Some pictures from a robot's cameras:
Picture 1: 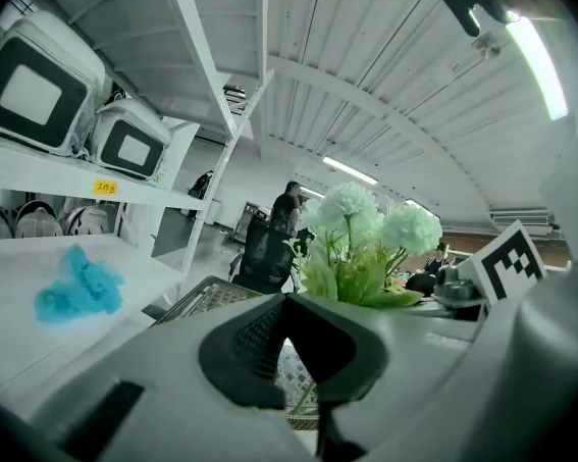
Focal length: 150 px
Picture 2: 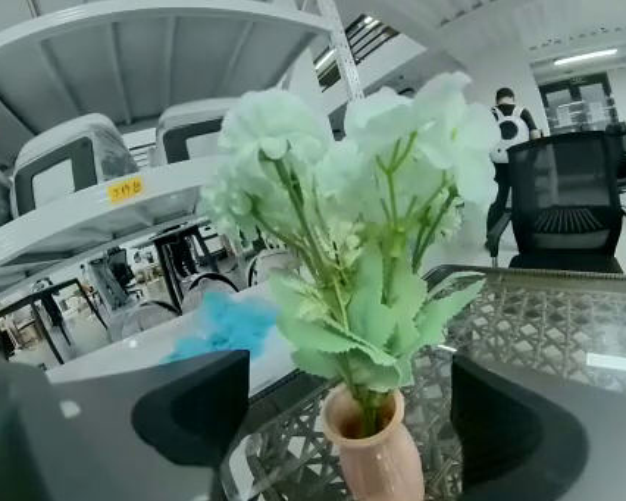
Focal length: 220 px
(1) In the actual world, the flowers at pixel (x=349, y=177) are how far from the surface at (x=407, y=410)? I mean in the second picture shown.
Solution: About 0.28 m
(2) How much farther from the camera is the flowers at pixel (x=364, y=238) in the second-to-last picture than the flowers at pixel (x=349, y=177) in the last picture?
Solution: 0.06 m
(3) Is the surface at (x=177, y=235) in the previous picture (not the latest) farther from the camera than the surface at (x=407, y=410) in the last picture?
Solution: Yes
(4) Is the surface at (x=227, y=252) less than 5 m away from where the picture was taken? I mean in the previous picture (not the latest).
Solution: Yes
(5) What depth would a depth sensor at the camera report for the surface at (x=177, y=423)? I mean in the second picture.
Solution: About 0.05 m
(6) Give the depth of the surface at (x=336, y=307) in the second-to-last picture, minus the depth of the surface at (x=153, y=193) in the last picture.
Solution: -0.24 m
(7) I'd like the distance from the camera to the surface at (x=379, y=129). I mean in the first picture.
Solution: About 1.89 m
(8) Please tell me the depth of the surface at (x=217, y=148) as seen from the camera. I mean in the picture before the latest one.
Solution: About 3.90 m
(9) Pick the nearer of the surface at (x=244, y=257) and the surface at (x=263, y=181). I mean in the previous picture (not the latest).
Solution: The surface at (x=244, y=257)
